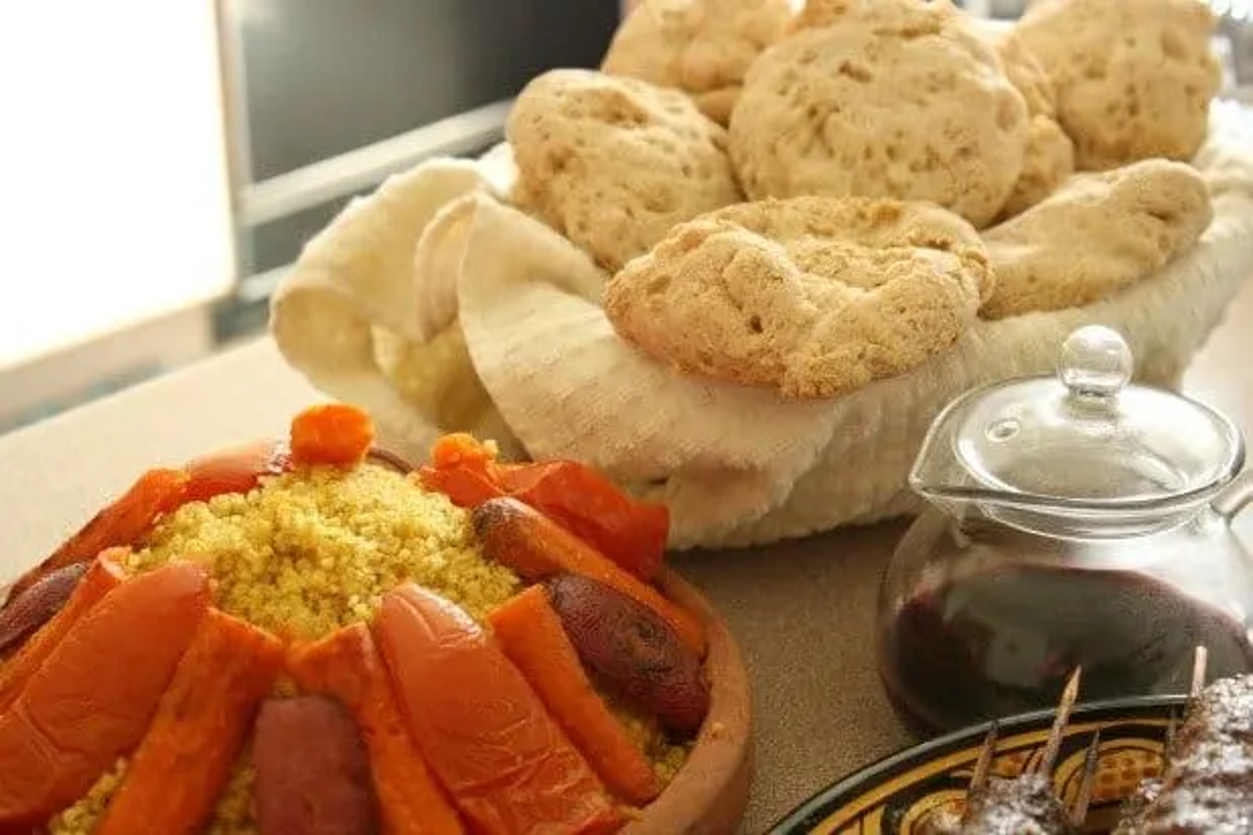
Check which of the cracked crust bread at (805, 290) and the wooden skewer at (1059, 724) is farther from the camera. Looks like the cracked crust bread.
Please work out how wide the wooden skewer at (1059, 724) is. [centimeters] About 0.3 centimeters across.
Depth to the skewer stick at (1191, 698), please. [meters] 0.661 meters.
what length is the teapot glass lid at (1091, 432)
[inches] Maybe 3.2 inches.
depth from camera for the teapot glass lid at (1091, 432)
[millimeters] Close to 711 millimeters.
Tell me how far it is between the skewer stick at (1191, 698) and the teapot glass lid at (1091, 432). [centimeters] Somewhere around 8.4 centimeters.
